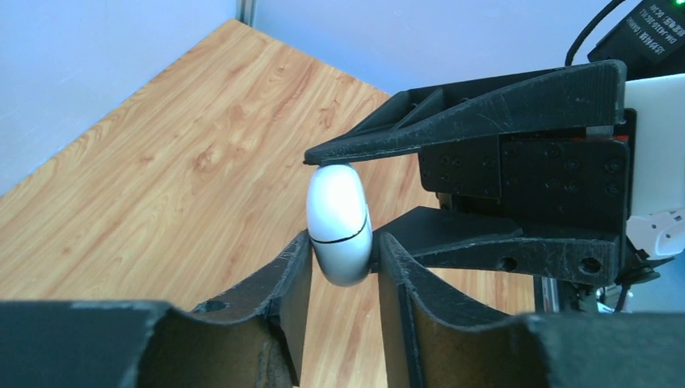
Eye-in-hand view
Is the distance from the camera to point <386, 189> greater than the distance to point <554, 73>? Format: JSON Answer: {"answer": true}
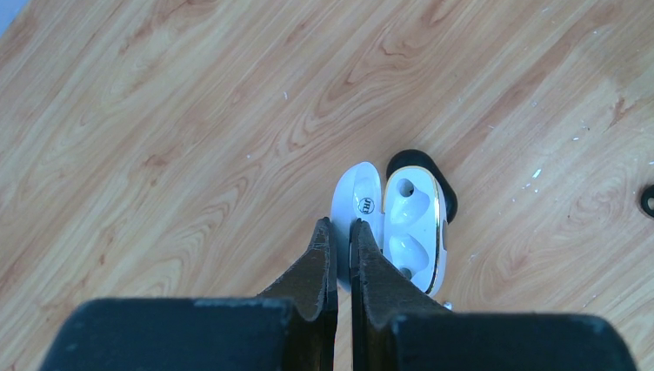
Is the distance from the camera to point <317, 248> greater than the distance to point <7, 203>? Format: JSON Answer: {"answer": false}
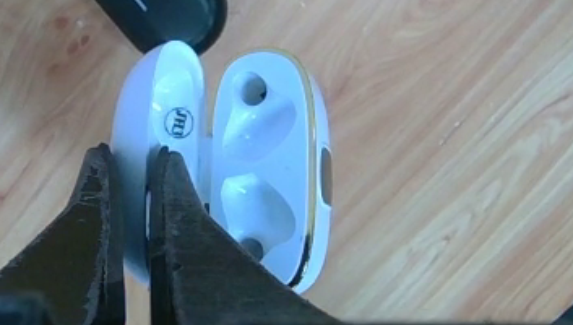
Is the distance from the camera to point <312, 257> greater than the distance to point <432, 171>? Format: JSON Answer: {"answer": false}
